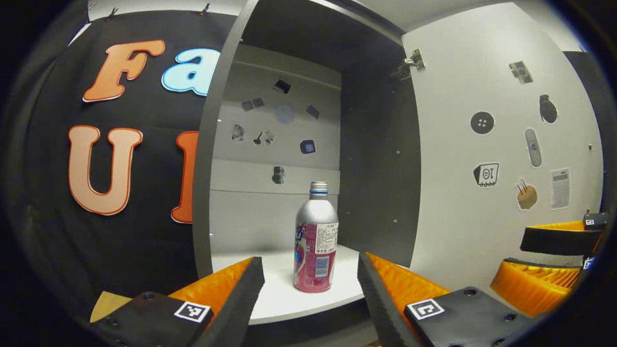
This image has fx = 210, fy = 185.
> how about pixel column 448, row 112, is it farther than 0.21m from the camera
yes
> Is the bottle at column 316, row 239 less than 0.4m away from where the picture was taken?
yes
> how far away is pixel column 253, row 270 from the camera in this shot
approximately 0.129m
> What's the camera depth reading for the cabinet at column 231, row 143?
approximately 0.466m
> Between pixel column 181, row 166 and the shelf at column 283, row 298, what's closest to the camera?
the shelf at column 283, row 298
